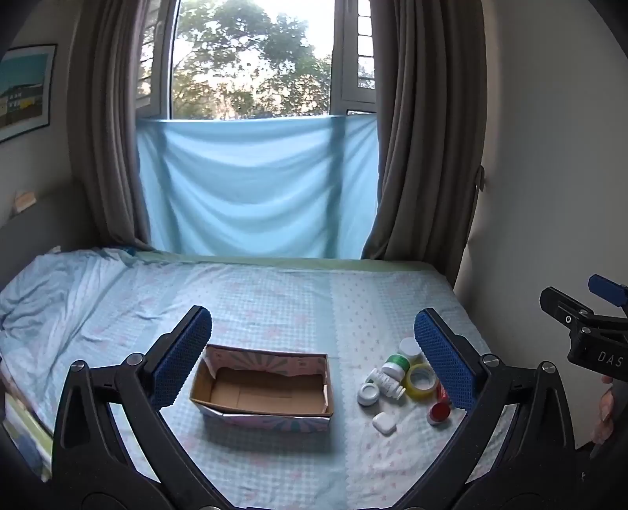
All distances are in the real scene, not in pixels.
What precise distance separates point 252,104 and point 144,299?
98.3 cm

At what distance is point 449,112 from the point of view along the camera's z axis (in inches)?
30.50

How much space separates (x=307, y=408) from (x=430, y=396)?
0.329 metres

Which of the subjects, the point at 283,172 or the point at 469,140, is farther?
the point at 283,172

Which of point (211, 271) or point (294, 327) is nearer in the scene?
point (294, 327)

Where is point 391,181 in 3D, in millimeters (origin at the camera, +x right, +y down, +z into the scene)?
(304, -235, 906)

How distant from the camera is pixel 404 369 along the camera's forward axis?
0.534m

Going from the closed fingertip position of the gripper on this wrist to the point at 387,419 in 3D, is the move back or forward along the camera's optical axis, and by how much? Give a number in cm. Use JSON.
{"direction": "forward", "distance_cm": 31.1}

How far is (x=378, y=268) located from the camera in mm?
1004

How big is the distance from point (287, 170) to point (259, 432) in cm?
103.6

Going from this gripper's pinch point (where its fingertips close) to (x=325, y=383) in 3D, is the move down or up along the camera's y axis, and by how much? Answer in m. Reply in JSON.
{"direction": "down", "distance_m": 0.300}

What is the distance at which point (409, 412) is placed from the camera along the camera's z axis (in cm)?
46.2

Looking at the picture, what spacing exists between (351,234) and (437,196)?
0.494m

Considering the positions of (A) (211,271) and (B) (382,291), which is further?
(A) (211,271)

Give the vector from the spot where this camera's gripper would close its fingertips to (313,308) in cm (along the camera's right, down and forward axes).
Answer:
(-0.3, 20.0, 67.6)

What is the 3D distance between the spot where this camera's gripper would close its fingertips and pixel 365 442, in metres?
0.522

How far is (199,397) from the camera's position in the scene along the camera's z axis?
0.430 m

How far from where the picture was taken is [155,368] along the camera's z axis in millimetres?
63

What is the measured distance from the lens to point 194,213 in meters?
1.199

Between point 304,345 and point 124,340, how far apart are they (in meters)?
0.624

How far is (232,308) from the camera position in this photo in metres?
0.785

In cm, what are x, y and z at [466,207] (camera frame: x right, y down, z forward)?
(66.9, -14.5, 90.7)

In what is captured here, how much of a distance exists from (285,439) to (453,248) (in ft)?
3.369

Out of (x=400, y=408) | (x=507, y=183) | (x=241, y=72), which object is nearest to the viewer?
(x=400, y=408)

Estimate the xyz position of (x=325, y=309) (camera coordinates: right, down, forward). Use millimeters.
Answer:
(39, 237, 808)

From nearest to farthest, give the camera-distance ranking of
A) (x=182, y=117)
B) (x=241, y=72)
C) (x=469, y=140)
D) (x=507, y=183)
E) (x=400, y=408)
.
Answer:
(x=400, y=408) < (x=507, y=183) < (x=469, y=140) < (x=241, y=72) < (x=182, y=117)

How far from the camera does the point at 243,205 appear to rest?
1182mm
